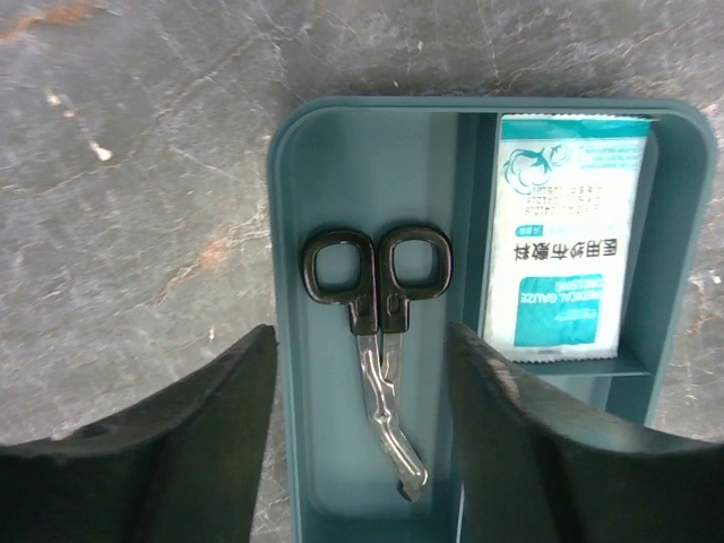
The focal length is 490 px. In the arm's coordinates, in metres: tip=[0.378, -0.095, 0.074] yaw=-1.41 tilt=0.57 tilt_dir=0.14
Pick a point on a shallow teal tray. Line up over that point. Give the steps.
Shallow teal tray: pixel (380, 161)
Where the gripper would land: (358, 276)
Gap right in the image ≈ 0.009 m
Gap up in the image ≈ 0.046 m
Image right, in the arm's axes = (cos(yaw), sin(yaw)) = (cos(-1.41), sin(-1.41)) = (0.160, -0.987)
Image up, in the arm's axes = (-sin(yaw), cos(yaw)) = (0.987, 0.160)
Move = gap right × image right + gap up × image up = 0.009 × (0.160, -0.987) + 0.046 × (0.987, 0.160) = (0.047, -0.002) m
Goal = tip + move = (0.378, -0.095) + (0.047, -0.002) = (0.425, -0.097) m
Length of the move = √(0.047² + (-0.002)²) = 0.047 m
Lined up already (within 0.02 m)? 0.047 ≥ 0.02, so no
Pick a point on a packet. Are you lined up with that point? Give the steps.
Packet: pixel (569, 155)
Where the gripper would land: (358, 276)
Gap right in the image ≈ 0.079 m
Gap up in the image ≈ 0.049 m
Image right, in the arm's axes = (cos(yaw), sin(yaw)) = (cos(-1.41), sin(-1.41)) = (0.160, -0.987)
Image up, in the arm's axes = (-sin(yaw), cos(yaw)) = (0.987, 0.160)
Move = gap right × image right + gap up × image up = 0.079 × (0.160, -0.987) + 0.049 × (0.987, 0.160) = (0.061, -0.070) m
Goal = tip + move = (0.378, -0.095) + (0.061, -0.070) = (0.439, -0.165) m
Length of the move = √(0.061² + (-0.070)²) = 0.093 m
Lined up (within 0.02 m)? 0.093 ≥ 0.02, so no
